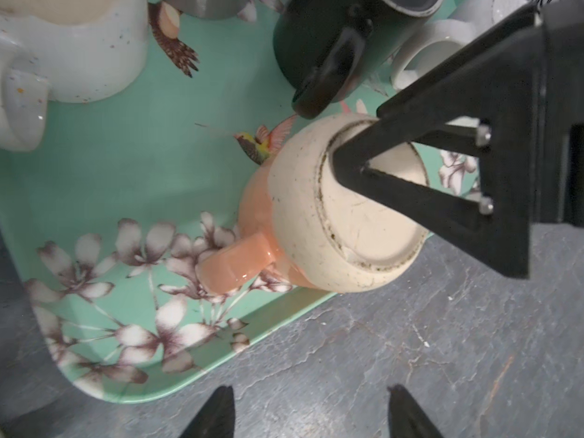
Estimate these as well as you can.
Operator: How much do the fingers need to go left or right to get in line with the tray @ [83, 185] (centimetres)? Format: JSON Use signs: + is left.
Robot: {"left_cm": 12.7}
Operator: Range to the tray @ [83, 185] (centimetres)? Format: JSON
Robot: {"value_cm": 17.8}
